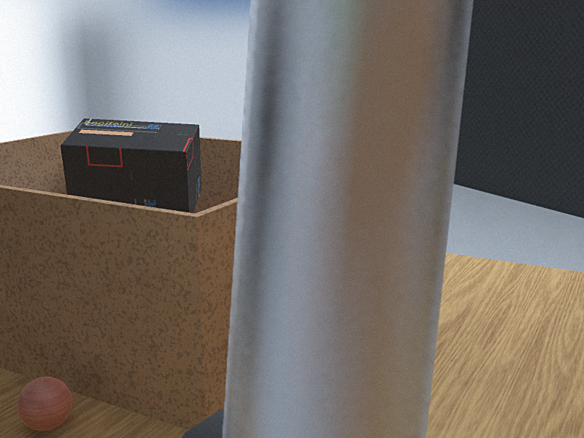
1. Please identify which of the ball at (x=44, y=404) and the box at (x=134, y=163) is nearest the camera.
The ball
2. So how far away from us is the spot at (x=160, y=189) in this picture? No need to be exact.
692 millimetres
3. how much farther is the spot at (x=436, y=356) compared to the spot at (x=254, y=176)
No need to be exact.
439 millimetres
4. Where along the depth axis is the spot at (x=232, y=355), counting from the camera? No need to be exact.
235 millimetres
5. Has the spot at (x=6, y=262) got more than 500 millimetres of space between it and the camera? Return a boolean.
True
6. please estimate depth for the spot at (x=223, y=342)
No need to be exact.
537 millimetres
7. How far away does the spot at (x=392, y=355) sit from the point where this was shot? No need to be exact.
213 millimetres
